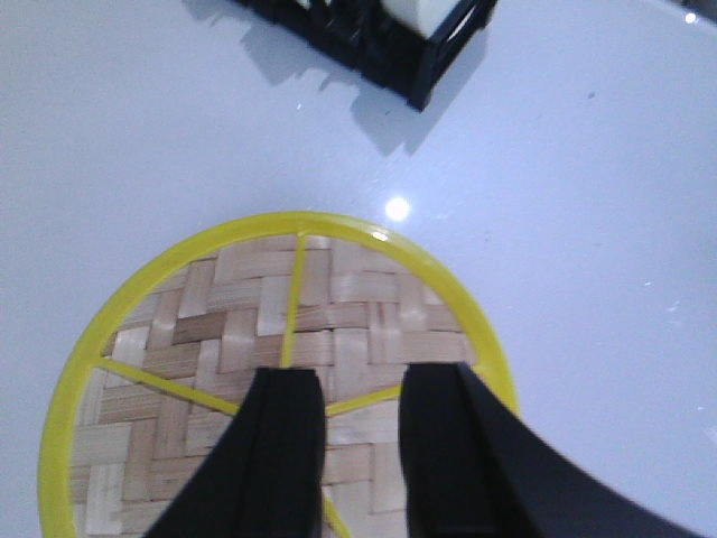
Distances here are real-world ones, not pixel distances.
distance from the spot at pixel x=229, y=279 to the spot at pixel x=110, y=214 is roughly twenty-one centimetres
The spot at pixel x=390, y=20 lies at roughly forty-five centimetres from the camera.
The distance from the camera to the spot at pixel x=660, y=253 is forty-four centimetres.
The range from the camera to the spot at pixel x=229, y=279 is twenty-seven centimetres.
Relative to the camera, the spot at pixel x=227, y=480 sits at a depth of eight centimetres.
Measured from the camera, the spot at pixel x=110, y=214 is forty-three centimetres away.
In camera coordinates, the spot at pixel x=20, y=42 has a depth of forty-eight centimetres.
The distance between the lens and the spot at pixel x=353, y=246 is thirty centimetres.
